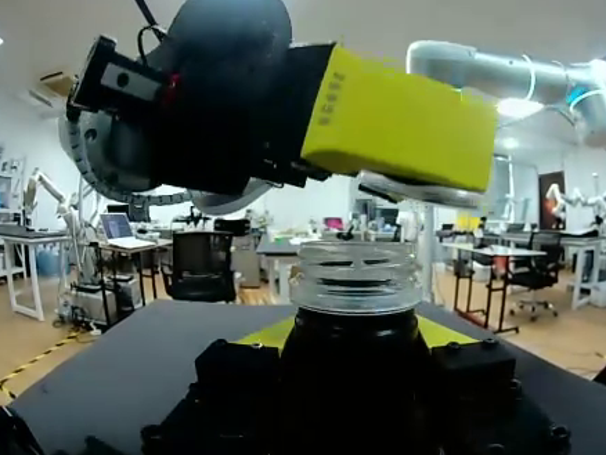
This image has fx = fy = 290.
### What's the distance to the bottle at column 353, row 418 from the camera position? (Unit: cm) Use a full sentence.
The depth of the bottle at column 353, row 418 is 6.5 cm.

### distance camera the surface at column 545, row 47
(Unit: cm) Use a full sentence.
The estimated depth of the surface at column 545, row 47 from the camera is 152.8 cm.

### How far off is the surface at column 505, row 7 from the bottle at column 353, row 418? (Unit: cm) Use a full sentence.
In the real scene, the bottle at column 353, row 418 and the surface at column 505, row 7 are separated by 249.5 cm, point to point.

### Is the surface at column 572, row 82 set back farther from the camera than the surface at column 336, row 87? (yes/no)
Yes.

### Tell me how far into the scene the surface at column 389, row 333 sits, measured from the camera. (Unit: cm) Use a full sentence.
The distance between the lens and the surface at column 389, row 333 is 7.8 cm.

### What depth does the camera see the surface at column 187, row 242 at? (Unit: cm) Use a full sentence.
From where the picture was taken, the surface at column 187, row 242 is about 194.5 cm away.

### In terms of distance from the camera, does the surface at column 545, row 374 exceed the surface at column 505, row 7? (yes/no)
No.

